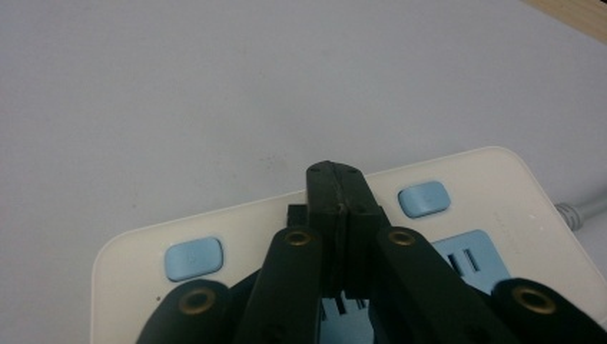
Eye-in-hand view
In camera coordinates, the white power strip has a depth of 12 cm.
